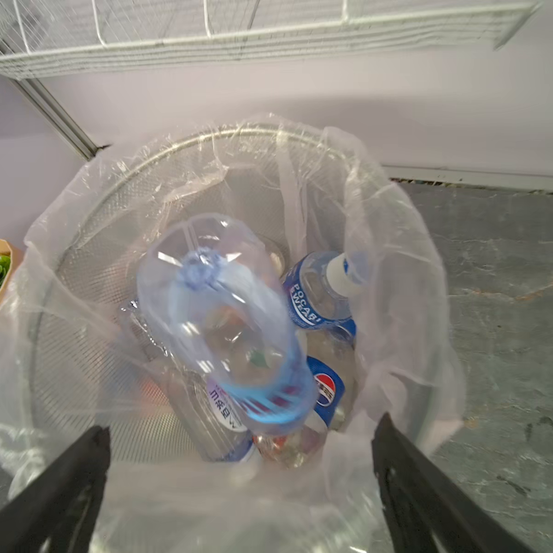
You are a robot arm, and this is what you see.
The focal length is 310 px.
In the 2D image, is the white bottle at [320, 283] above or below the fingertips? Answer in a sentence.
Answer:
In the 2D image, the white bottle at [320, 283] is above the fingertips.
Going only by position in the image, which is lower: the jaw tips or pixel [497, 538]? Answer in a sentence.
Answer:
In the image, pixel [497, 538] appears lower than the jaw tips.
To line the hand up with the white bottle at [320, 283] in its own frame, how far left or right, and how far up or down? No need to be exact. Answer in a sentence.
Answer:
To center the white bottle at [320, 283] on the tool axis, the gripper moves 7 cm to the right and 4 cm down.
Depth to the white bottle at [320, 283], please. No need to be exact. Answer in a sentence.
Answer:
The z-distance from the camera to the white bottle at [320, 283] is 26 cm.
